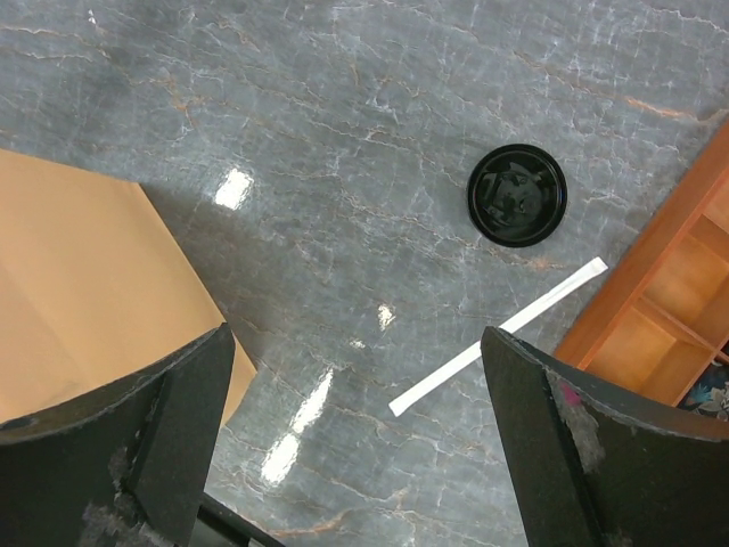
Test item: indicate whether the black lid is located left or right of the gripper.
Right.

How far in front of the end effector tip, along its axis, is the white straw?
19.1 cm.

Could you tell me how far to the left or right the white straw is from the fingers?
Right 22.1 cm.

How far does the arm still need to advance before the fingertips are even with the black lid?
24.1 cm.

